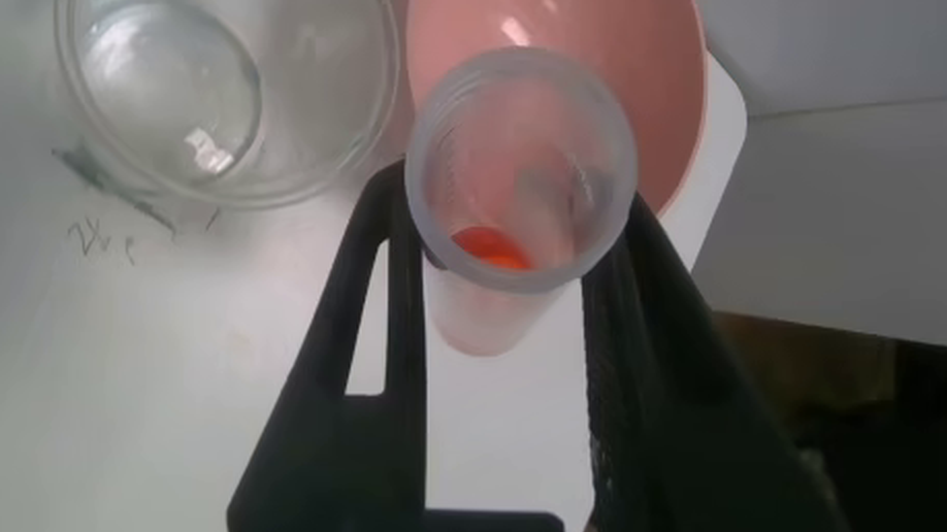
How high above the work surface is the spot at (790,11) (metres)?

about 0.058 m

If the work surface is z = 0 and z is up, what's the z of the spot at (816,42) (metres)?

about 0.059 m

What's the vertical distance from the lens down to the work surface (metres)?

about 0.262 m

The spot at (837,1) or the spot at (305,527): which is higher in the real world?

the spot at (305,527)

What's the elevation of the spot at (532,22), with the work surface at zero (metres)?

about 0.020 m

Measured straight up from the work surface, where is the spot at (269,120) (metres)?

about 0.000 m

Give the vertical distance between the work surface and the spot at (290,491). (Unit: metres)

about 0.192 m

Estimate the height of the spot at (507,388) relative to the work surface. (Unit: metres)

about 0.000 m

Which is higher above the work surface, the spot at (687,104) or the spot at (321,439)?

the spot at (321,439)

